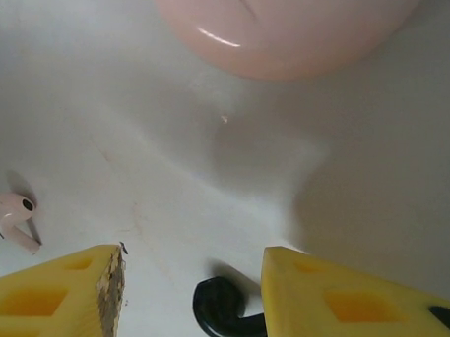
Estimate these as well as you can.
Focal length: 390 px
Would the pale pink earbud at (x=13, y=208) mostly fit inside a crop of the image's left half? yes
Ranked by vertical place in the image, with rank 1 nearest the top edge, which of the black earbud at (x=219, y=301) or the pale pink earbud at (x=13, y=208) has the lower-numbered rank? the pale pink earbud
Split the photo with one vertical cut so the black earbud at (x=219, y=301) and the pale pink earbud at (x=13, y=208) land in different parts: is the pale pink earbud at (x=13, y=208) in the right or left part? left
